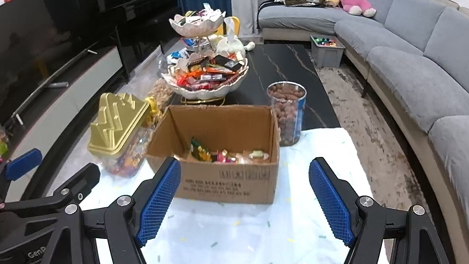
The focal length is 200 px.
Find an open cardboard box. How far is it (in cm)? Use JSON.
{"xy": [228, 179], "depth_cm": 32.6}
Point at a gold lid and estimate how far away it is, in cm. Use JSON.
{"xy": [119, 126], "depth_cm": 42.4}
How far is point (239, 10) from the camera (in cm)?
242.1
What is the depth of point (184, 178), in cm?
34.0
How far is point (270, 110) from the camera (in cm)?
41.3
